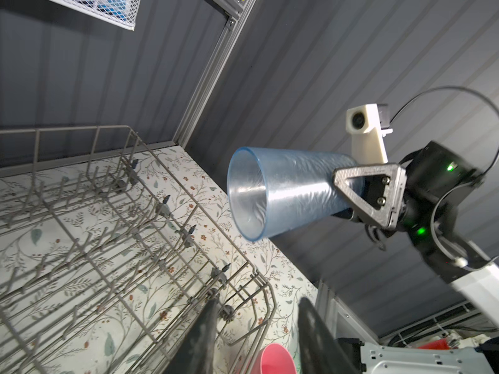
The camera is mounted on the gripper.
The planar move that aligns the end effector with the pink cup near column 274, row 364 is 1.5 in to the right and 15.2 in down.
Looking down the gripper's axis, the fingertips are behind the pink cup near column 274, row 364 by 6.5 in.
